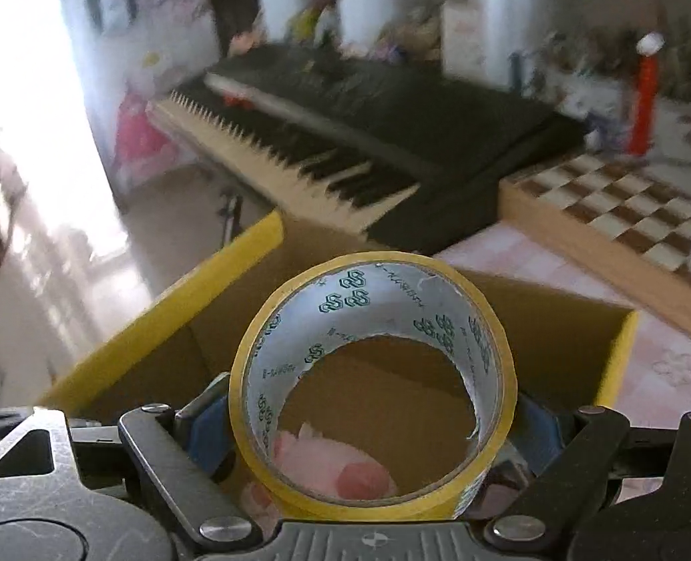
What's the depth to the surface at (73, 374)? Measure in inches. approximately 9.4 in
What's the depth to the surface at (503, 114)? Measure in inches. approximately 23.7 in
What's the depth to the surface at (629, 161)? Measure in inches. approximately 19.6 in
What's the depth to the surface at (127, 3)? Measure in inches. approximately 75.7 in
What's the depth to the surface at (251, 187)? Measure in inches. approximately 26.1 in
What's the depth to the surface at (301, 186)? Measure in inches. approximately 24.2 in
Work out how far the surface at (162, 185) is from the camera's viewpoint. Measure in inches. approximately 97.8 in
